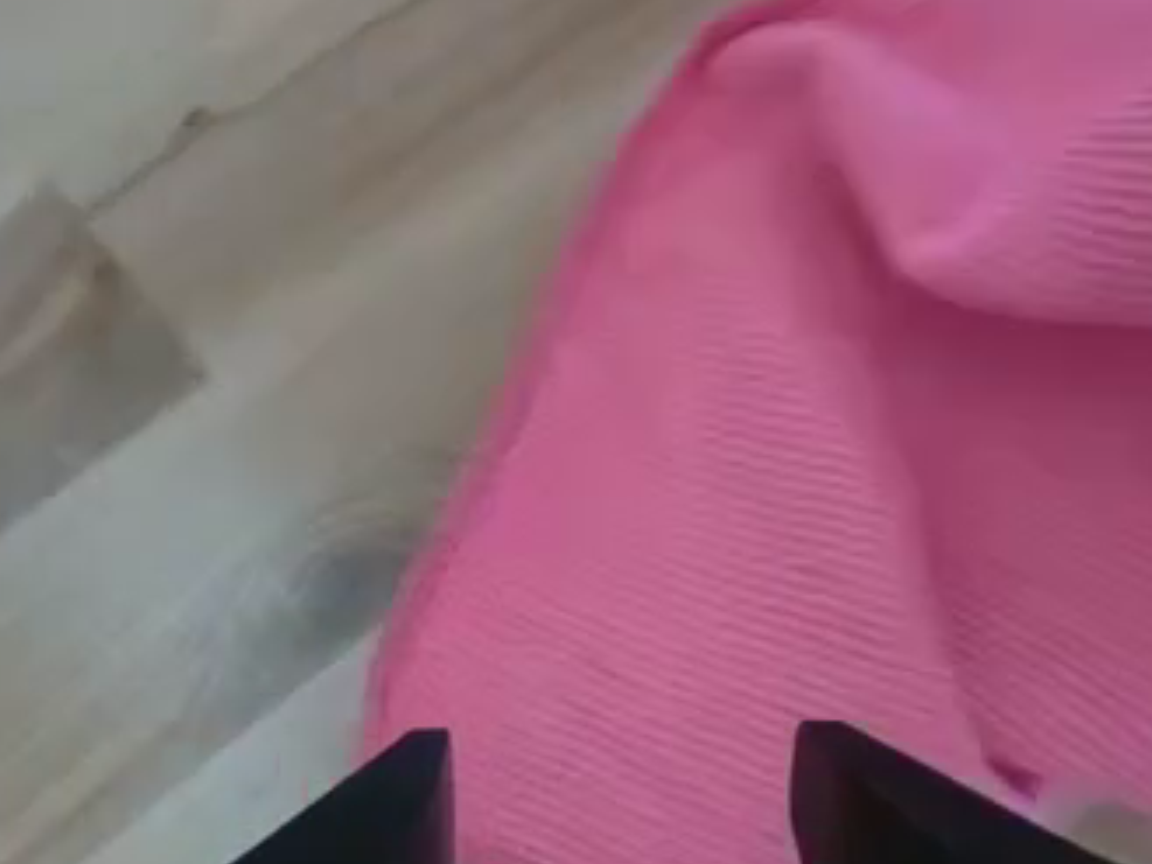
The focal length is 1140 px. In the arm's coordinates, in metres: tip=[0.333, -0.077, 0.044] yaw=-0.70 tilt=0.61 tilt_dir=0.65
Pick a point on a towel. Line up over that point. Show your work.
Towel: at (1066, 494)
Spot straight below the gripper: (546, 799)
Error right in the image ~ 0.064 m
Error up in the image ~ 0.037 m
Image right, in the arm's axes = (cos(yaw), sin(yaw)) = (cos(-0.70), sin(-0.70)) = (0.765, -0.644)
Image up, in the arm's axes = (-sin(yaw), cos(yaw)) = (0.644, 0.765)
Move = error right * image right + error up * image up = 0.064 * (0.765, -0.644) + 0.037 * (0.644, 0.765) = (0.073, -0.013) m
Goal = tip + move = (0.333, -0.077) + (0.073, -0.013) = (0.406, -0.090) m
Distance to move = sqrt(0.073**2 + (-0.013)**2) = 0.074 m
Lined up before the move (within 0.02 m)? 0.074 >= 0.02, so no
